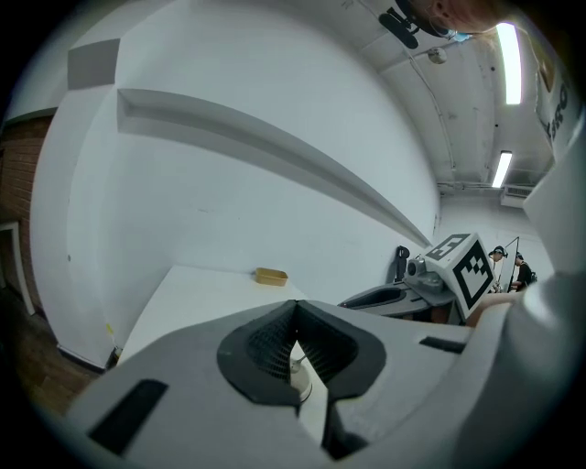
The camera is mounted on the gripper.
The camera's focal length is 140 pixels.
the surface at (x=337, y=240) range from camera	102.0 cm
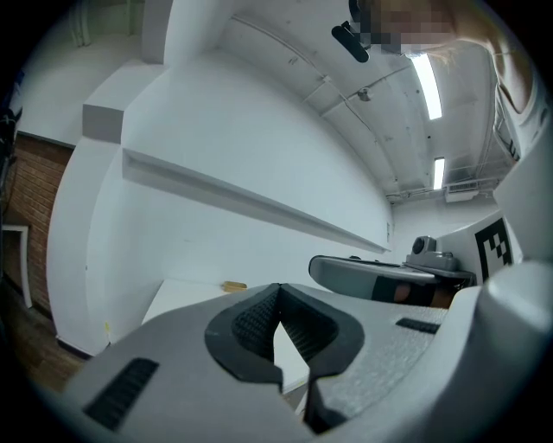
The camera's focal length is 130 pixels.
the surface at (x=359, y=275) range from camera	8.1 cm
